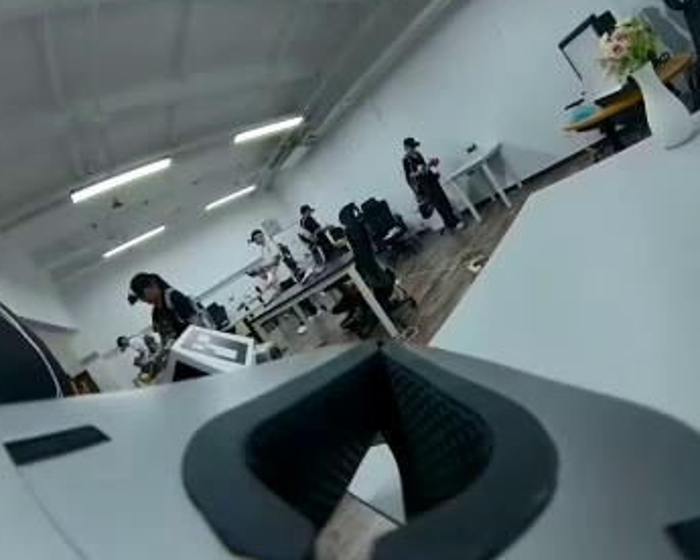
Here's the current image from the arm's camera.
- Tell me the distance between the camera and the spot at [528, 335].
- 40.2 cm
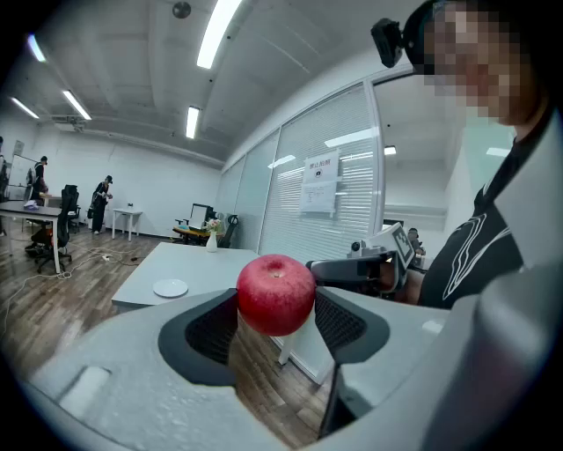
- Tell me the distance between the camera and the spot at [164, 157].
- 317.0 cm
